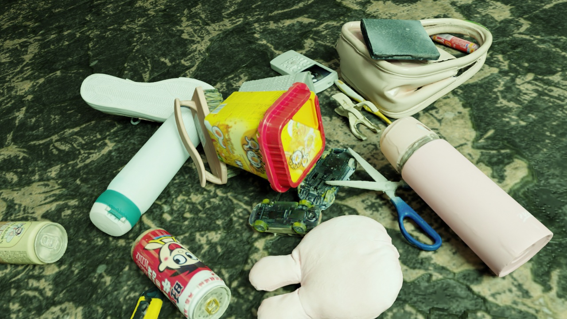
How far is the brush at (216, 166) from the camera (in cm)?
60.3
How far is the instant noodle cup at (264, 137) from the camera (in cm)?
53.1
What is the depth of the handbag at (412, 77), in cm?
66.6
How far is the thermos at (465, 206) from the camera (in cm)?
45.4
